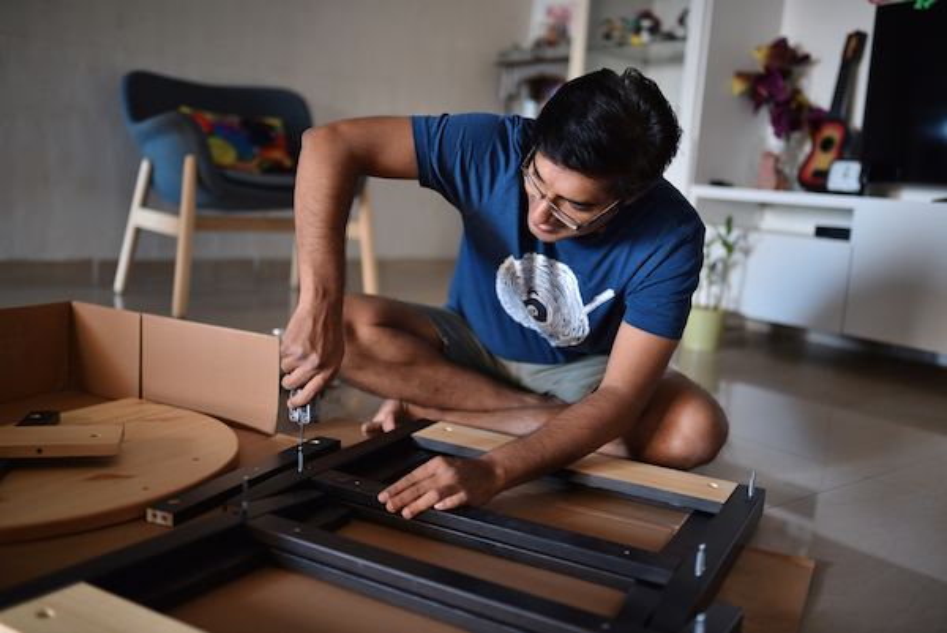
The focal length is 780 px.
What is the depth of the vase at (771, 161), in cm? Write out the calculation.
Endpoints: (771, 126), (760, 188)
Physical size ≈ 23.7 cm
Apparent size = sqrt((771 - 760)^2 + (188 - 126)^2) = 63 px
Distance = focal length * physical size / apparent size = 780 * 23.7 / 63 = 293.4 cm
